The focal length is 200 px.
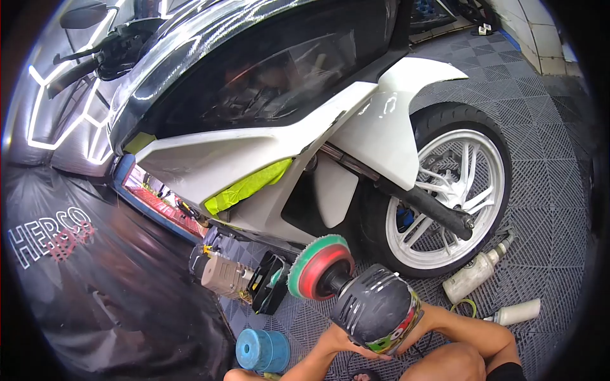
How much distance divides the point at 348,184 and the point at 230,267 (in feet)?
3.697

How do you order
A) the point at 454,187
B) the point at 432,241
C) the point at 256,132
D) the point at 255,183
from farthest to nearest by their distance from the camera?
the point at 432,241 → the point at 454,187 → the point at 255,183 → the point at 256,132

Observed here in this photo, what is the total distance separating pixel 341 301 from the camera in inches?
5.62

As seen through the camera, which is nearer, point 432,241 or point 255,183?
point 255,183

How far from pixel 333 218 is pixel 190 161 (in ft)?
0.911

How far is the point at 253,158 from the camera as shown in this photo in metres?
0.157

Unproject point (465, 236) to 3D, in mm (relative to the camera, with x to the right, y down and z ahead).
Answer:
(354, 108, 317)

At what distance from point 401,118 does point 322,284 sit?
0.789 feet

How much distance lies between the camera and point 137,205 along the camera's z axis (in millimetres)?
2183

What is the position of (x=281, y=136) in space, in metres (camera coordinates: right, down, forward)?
(-0.019, -0.039, 0.145)

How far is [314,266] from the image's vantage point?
0.180 m

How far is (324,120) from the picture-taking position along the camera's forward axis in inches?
5.67

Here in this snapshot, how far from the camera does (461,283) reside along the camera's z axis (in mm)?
352

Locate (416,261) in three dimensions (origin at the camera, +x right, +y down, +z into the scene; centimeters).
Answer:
(29.2, 19.6, 43.0)

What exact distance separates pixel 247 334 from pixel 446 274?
871 millimetres

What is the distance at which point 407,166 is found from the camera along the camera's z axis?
25.7 centimetres

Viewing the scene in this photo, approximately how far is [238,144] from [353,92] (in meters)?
0.105

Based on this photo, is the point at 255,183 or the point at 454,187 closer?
the point at 255,183

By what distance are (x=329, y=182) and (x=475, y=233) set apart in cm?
48.1

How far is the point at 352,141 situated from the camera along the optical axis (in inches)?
10.36

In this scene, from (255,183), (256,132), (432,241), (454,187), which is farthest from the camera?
(432,241)

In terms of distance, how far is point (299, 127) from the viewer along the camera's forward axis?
145 millimetres
